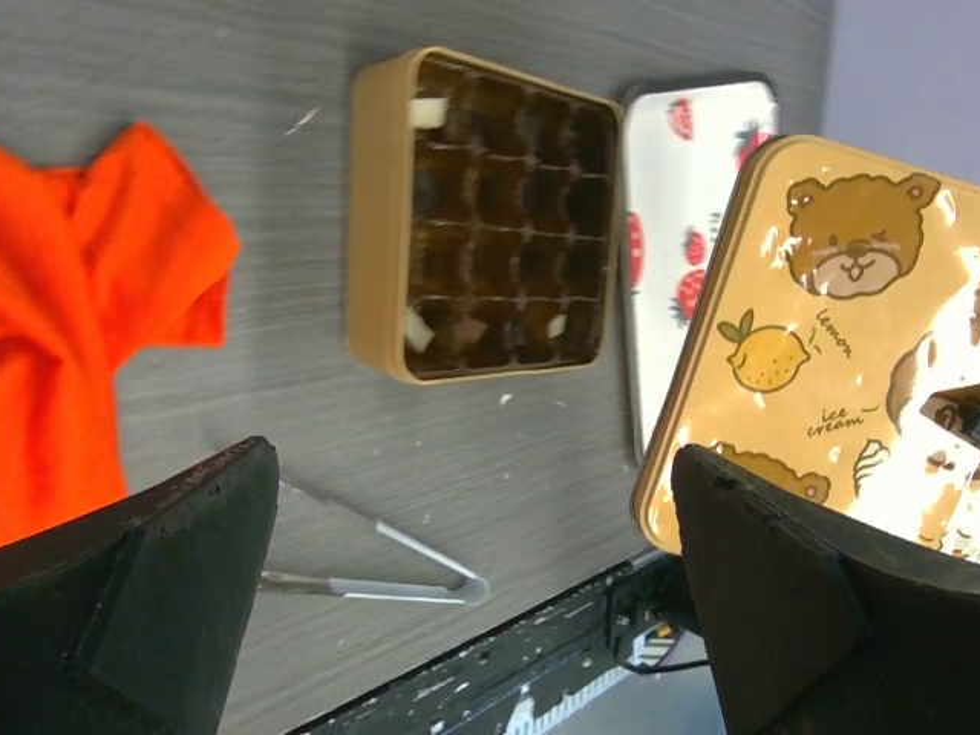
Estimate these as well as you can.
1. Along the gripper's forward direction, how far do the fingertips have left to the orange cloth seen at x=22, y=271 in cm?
About 12cm.
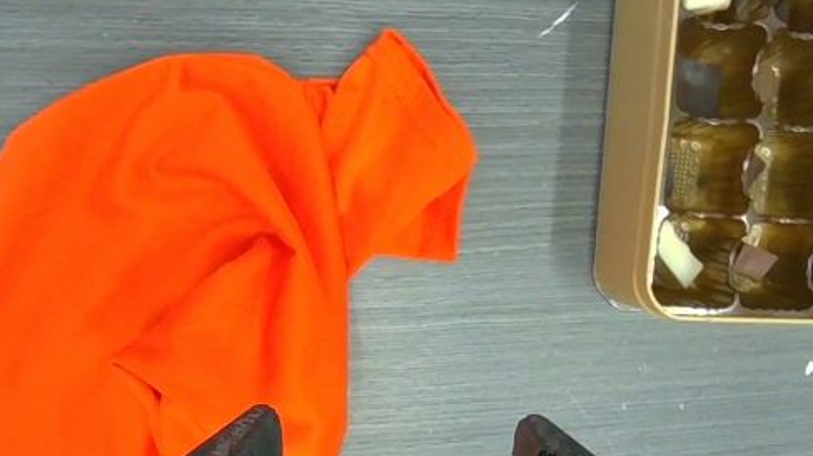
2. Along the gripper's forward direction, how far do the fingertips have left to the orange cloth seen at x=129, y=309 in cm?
About 14cm.
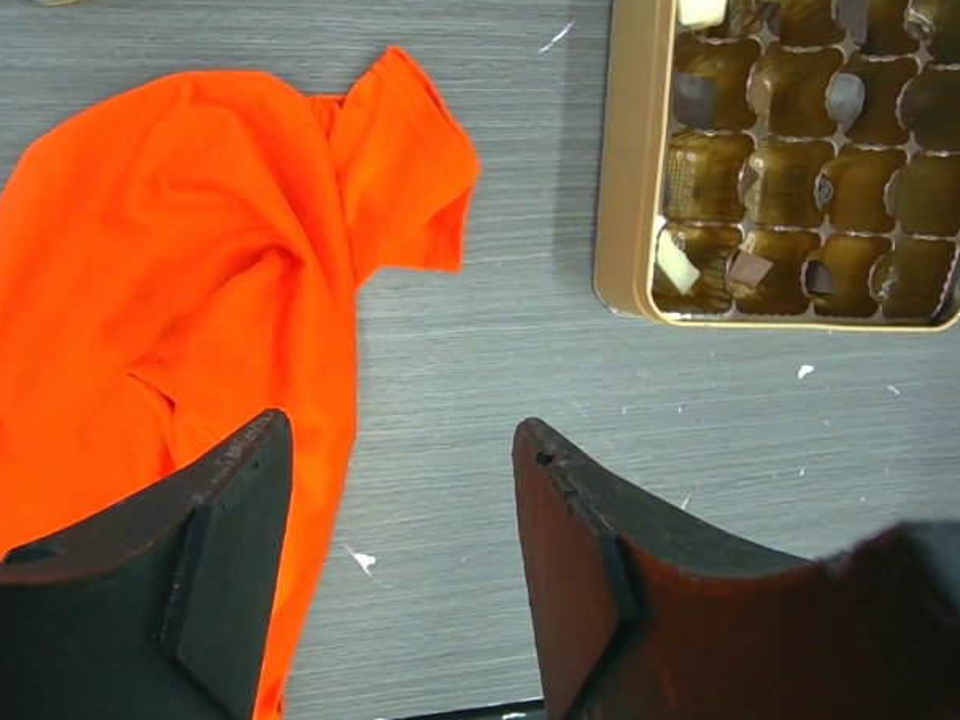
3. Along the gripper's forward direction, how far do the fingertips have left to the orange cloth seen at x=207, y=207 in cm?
About 17cm.
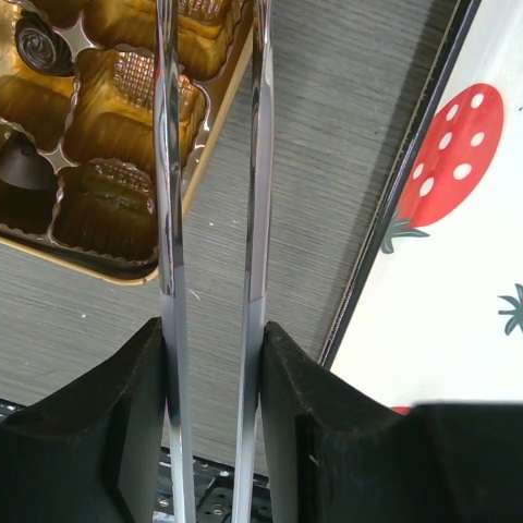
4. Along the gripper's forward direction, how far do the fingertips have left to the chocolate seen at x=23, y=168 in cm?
About 7cm.
